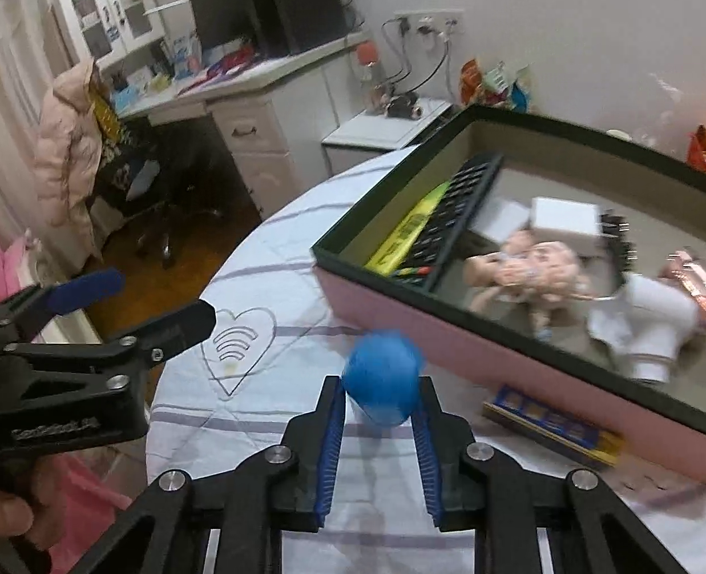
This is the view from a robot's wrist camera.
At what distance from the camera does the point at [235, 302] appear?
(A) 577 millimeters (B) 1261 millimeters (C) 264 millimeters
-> C
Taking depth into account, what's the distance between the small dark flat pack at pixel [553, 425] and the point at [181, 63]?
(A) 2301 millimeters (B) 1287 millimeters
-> A
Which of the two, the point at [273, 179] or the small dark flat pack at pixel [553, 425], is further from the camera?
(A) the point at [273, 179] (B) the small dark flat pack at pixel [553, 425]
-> A
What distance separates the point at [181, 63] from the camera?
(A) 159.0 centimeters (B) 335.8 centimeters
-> A
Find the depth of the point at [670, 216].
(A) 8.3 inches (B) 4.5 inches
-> A
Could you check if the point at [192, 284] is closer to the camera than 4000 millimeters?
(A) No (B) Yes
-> B
